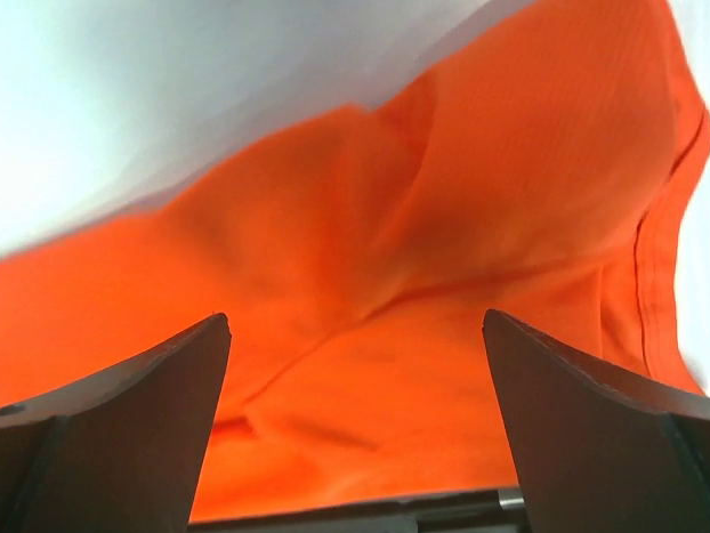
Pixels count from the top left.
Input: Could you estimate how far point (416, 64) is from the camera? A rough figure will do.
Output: It's about 5 in away.
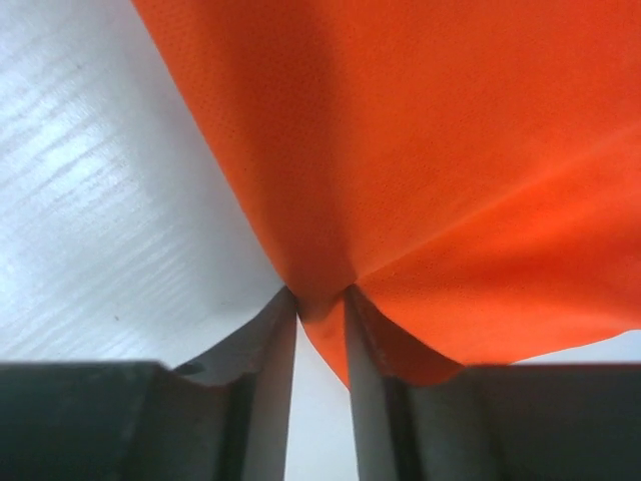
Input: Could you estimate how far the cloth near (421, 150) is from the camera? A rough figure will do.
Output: It's about 5 in away.
